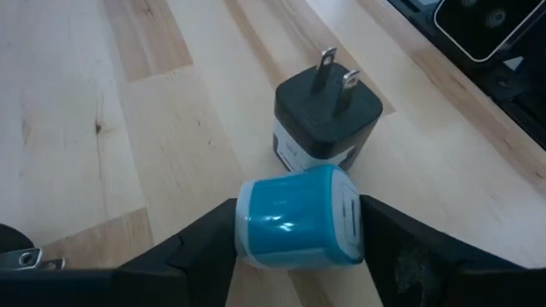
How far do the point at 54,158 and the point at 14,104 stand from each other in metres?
0.044

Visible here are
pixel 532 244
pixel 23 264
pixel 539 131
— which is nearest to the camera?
pixel 23 264

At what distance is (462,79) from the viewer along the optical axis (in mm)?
164

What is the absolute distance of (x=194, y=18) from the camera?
18.4 centimetres

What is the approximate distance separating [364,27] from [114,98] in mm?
156

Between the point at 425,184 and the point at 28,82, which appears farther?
the point at 28,82

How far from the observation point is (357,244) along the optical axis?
0.089 meters

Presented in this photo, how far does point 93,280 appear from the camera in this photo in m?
0.034

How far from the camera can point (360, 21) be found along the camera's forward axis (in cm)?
18.8

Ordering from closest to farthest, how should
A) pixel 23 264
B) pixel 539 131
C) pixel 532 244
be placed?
pixel 23 264 → pixel 532 244 → pixel 539 131

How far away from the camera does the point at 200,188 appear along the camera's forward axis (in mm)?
125

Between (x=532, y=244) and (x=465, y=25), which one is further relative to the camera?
(x=465, y=25)

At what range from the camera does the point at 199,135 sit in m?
0.139

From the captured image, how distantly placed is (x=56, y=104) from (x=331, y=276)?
0.511ft

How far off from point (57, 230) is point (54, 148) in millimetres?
41

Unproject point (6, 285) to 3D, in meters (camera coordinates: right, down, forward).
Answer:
(-0.032, 0.016, 0.034)

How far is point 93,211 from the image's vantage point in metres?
0.118

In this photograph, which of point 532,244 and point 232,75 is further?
point 232,75

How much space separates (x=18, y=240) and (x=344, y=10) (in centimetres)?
21.1

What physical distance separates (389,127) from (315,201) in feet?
0.274

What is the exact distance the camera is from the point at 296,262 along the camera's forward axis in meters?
0.085

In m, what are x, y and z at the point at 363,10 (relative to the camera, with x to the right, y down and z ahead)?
(0.062, -0.098, 0.195)

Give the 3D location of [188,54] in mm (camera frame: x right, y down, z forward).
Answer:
(-49, -58, 167)
